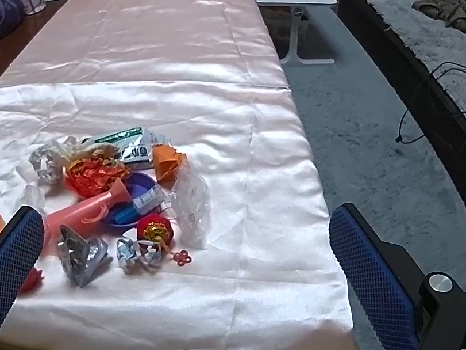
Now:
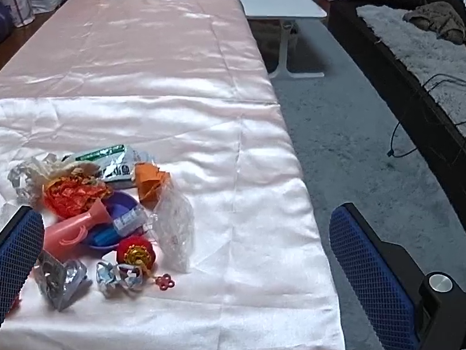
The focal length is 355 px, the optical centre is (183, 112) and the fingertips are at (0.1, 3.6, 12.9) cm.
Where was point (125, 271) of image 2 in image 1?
[145, 247]
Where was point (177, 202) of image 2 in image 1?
[194, 182]
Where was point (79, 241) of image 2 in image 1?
[100, 219]
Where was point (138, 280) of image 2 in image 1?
[157, 255]
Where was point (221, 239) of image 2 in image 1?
[235, 217]
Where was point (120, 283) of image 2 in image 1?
[140, 259]
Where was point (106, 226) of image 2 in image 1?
[125, 205]
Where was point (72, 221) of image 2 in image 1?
[93, 200]
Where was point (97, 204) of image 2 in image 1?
[117, 184]
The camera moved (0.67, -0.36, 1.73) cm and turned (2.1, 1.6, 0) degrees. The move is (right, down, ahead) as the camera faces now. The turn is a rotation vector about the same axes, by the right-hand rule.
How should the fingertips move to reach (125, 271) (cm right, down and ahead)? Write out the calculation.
Match in image 1: (145, 247)
Lens distortion: too large to triangulate
Depth: about 28.6 cm
Right of the camera: about -5.1 cm
Down from the camera: about 13.9 cm
From the fingertips = (right, down, depth) - fingertips = (-5.1, 13.9, 28.6) - (0.1, 3.6, 12.9) = (-5.2, 10.3, 15.7) cm
Is that point where the fingertips would close? no
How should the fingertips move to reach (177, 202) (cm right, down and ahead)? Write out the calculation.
Match in image 1: (194, 182)
Lens distortion: small
Without the rotation = (194, 182) rotated by (-2.1, -1.6, 0) degrees = (184, 196)
Shift in x = 184 - 177 = 7 px, too small to triangulate
Depth: about 37.4 cm
Right of the camera: about -0.6 cm
Down from the camera: about 9.7 cm
From the fingertips = (right, down, depth) - fingertips = (-0.6, 9.7, 37.4) - (0.1, 3.6, 12.9) = (-0.7, 6.1, 24.5) cm
Is that point where the fingertips would close? no
